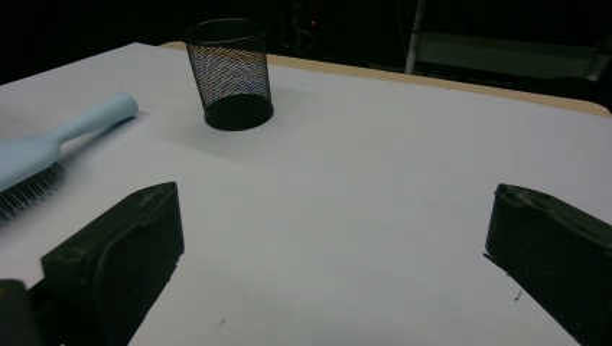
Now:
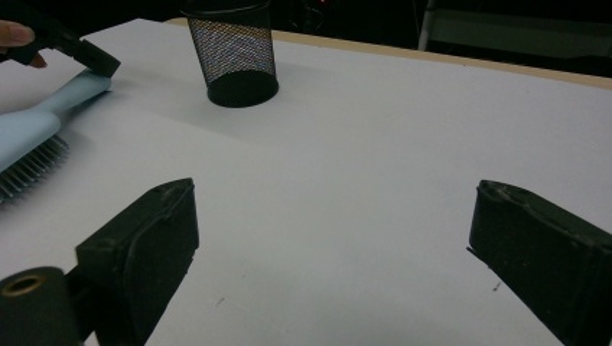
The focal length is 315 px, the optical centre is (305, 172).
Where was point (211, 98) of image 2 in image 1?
[208, 122]
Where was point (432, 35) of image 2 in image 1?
[418, 56]
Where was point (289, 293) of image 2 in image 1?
[288, 313]
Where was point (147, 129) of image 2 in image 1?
[146, 152]
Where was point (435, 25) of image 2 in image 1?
[421, 46]
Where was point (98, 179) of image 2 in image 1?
[98, 202]
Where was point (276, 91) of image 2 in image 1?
[271, 114]
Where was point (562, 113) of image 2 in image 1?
[542, 134]
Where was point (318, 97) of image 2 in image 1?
[312, 120]
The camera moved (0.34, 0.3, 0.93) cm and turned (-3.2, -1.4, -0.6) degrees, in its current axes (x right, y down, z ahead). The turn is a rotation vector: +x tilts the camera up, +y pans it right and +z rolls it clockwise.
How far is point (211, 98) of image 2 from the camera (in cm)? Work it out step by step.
Match in image 1: (208, 122)
Lens distortion: small
With the camera's turn undone = (208, 122) rotated by (3.2, 1.4, 0.6) degrees = (216, 103)
Parallax in x = 216 - 211 = 5 px, too small to triangulate
Estimated depth ≈ 34.9 cm
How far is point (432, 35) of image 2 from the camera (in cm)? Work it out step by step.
Match in image 1: (418, 56)
Lens distortion: small
With the camera's turn undone = (418, 56) rotated by (3.2, 1.4, 0.6) degrees = (431, 36)
Parallax in x = 431 - 432 = -1 px, too small to triangulate
Estimated depth ≈ 157.0 cm
